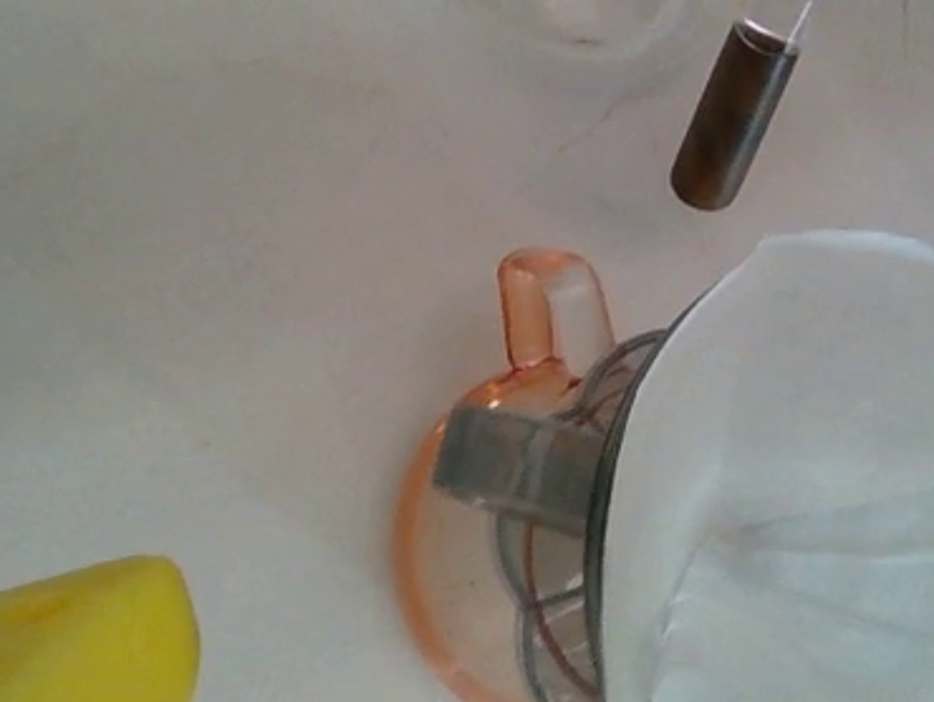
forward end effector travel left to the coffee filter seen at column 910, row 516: 0.070 metres.
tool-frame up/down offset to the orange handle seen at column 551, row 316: Down 0.075 metres.
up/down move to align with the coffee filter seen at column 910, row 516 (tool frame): Down 0.051 metres.
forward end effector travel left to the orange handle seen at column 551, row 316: 0.181 metres.
